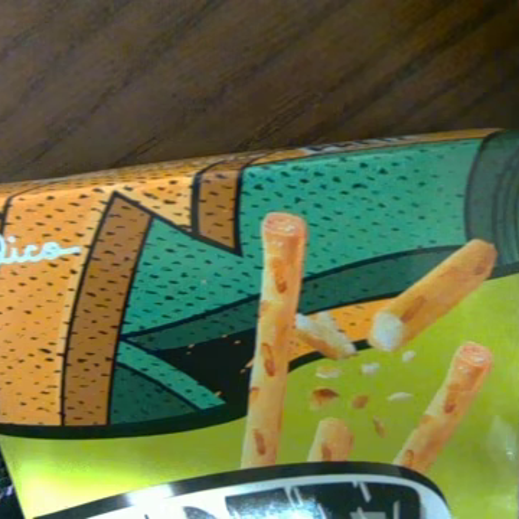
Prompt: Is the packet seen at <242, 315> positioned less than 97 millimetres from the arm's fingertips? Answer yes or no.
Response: Yes

